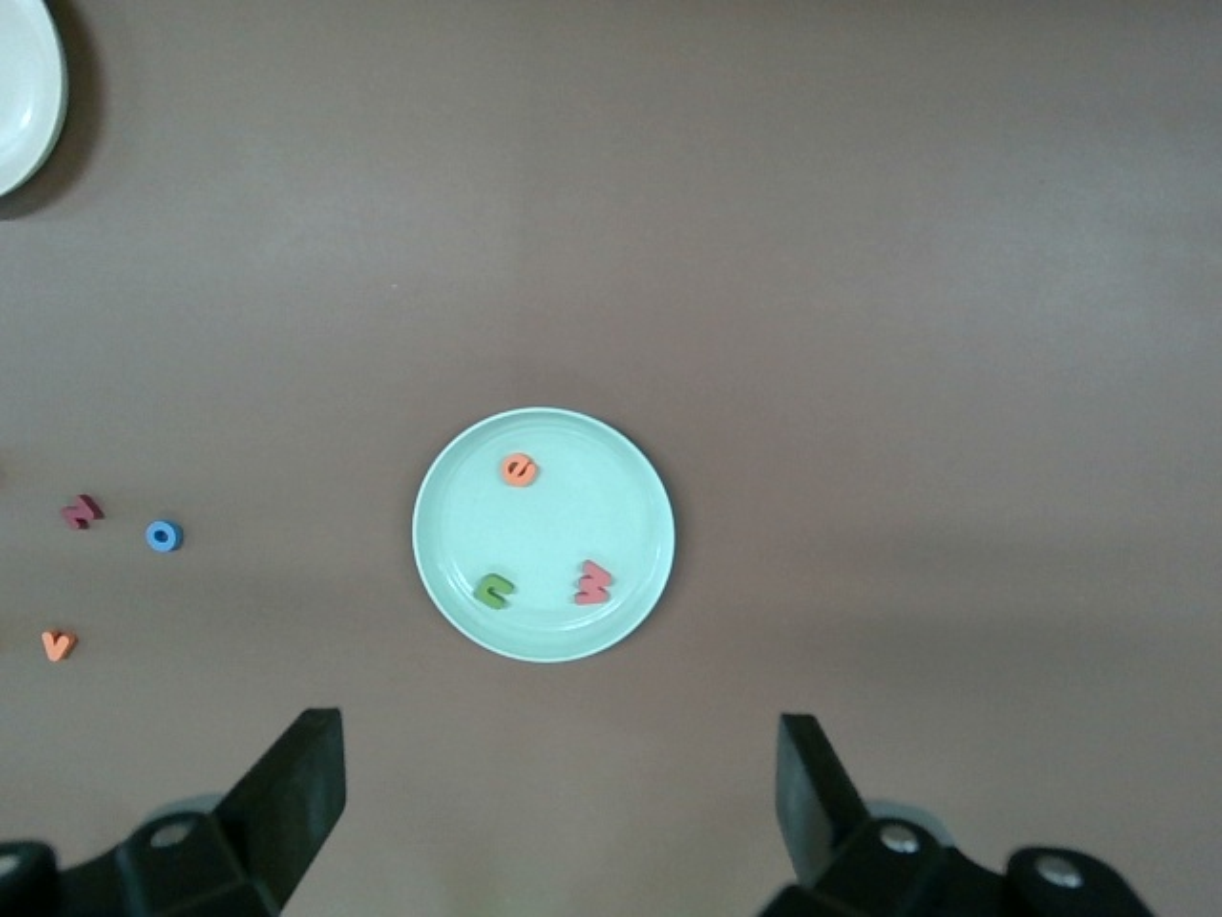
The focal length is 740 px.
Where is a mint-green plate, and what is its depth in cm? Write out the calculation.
Location: (596, 505)
Opposite edges: (451, 442), (635, 625)
Apparent span = sqrt((635 - 451)^2 + (625 - 442)^2) = 260 px
Real span ≈ 19.8 cm
Depth = focal length * real span / apparent span = 740 * 19.8 / 260 = 56.4 cm
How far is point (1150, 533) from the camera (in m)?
0.560
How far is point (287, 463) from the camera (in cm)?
58.4
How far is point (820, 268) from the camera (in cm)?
54.1
